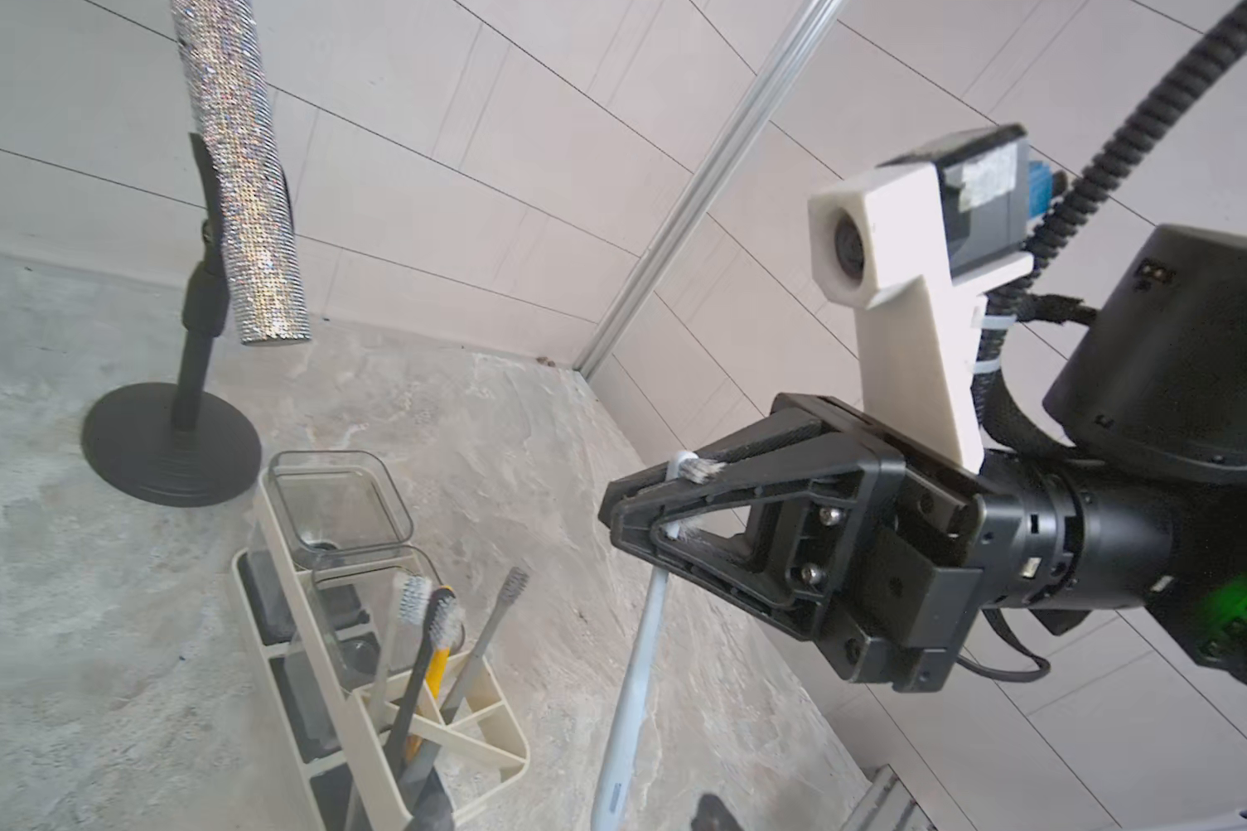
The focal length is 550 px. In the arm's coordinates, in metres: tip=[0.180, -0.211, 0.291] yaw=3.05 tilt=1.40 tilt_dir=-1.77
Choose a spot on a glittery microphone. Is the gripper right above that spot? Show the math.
Glittery microphone: pixel (214, 21)
Spot straight below the gripper: below the picture
Offset right in the picture ≈ -0.206 m
Offset up in the picture ≈ 0.312 m
Picture right, in the arm's axes = (cos(yaw), sin(yaw)) = (cos(3.05), sin(3.05)) = (-0.996, 0.091)
Picture up, in the arm's axes = (-sin(yaw), cos(yaw)) = (-0.091, -0.996)
Move = offset right × picture right + offset up × picture up = -0.206 × (-0.996, 0.091) + 0.312 × (-0.091, -0.996) = (0.177, -0.329) m
New position = tip + move = (0.180, -0.211) + (0.177, -0.329) = (0.357, -0.540) m
Distance to move = √(0.177² + (-0.329)²) = 0.374 m
Lined up (within 0.02 m)? 0.374 ≥ 0.02, so no
